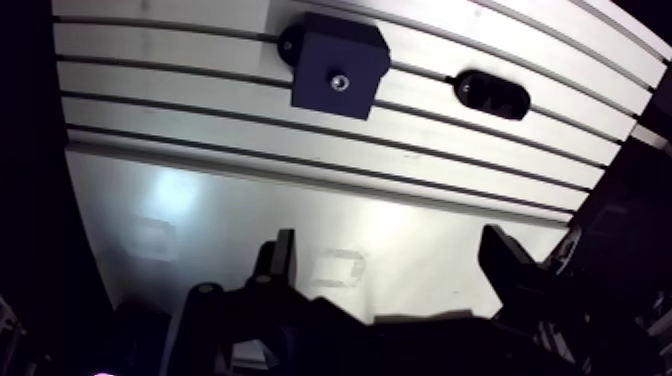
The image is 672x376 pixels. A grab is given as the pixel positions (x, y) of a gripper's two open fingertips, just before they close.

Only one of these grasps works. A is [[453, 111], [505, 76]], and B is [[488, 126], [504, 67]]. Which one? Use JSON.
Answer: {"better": "B", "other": "slips"}

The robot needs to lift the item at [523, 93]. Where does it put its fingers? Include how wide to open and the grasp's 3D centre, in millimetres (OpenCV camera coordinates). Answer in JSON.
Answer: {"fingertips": [[487, 116], [502, 75]], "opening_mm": 56, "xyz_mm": [202, -111, 406]}

